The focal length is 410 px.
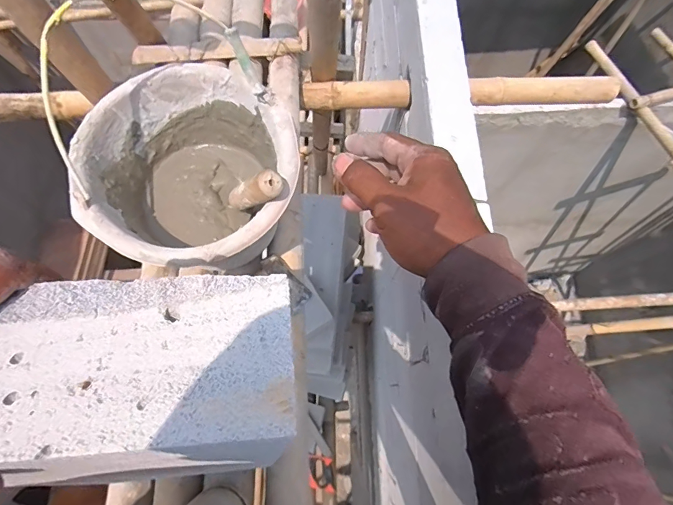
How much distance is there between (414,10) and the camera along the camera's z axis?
76.6 centimetres

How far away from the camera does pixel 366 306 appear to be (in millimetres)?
1882

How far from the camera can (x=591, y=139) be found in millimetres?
2392

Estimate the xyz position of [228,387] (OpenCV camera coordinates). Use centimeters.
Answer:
(-4.6, 5.8, 17.5)

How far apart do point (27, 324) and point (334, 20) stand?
25.60 inches

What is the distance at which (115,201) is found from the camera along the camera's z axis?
0.54m

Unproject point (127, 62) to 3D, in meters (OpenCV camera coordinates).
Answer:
(-0.410, -0.373, 0.800)

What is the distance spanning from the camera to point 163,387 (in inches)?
6.76

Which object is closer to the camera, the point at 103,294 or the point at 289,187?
the point at 103,294

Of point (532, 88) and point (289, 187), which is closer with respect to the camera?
point (289, 187)

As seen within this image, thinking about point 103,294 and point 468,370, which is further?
point 468,370

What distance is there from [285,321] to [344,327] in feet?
4.39

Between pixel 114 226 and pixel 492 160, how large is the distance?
2.68 meters

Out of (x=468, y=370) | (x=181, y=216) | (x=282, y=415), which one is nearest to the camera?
(x=282, y=415)

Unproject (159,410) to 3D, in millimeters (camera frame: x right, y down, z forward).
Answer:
(-72, 65, 167)

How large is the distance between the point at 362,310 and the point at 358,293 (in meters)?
0.08

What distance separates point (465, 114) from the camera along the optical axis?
2.185 ft

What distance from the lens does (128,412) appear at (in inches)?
6.49

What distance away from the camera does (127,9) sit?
72.6 centimetres

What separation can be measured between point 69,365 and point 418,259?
0.18 metres

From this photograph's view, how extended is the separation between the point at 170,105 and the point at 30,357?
508 millimetres

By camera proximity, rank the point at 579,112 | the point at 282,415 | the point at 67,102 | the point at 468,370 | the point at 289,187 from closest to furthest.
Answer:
1. the point at 282,415
2. the point at 468,370
3. the point at 289,187
4. the point at 67,102
5. the point at 579,112

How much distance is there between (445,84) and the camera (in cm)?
69.0
